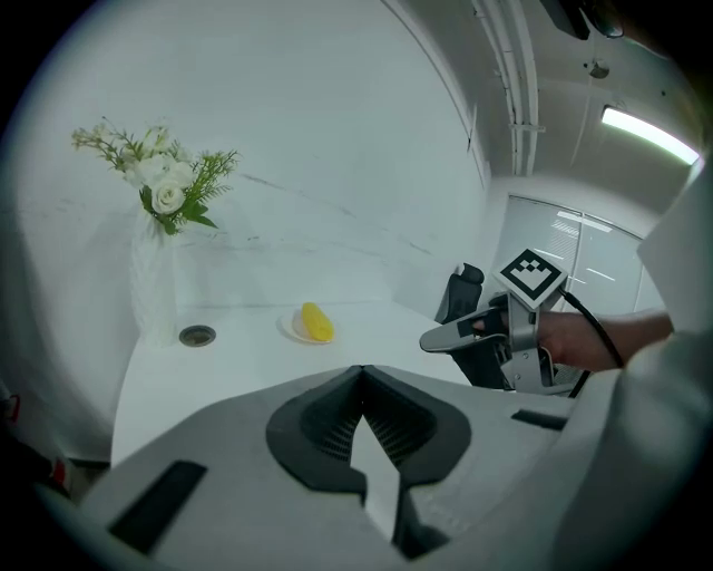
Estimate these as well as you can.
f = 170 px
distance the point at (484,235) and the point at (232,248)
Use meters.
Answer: 2.781 meters
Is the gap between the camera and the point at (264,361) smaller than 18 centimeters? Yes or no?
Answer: no
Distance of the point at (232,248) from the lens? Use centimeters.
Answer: 34.2 centimeters
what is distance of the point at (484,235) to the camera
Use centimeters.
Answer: 203.9 centimeters
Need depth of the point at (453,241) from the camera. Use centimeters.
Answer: 132.2 centimeters
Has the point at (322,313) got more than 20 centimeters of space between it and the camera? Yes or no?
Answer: yes
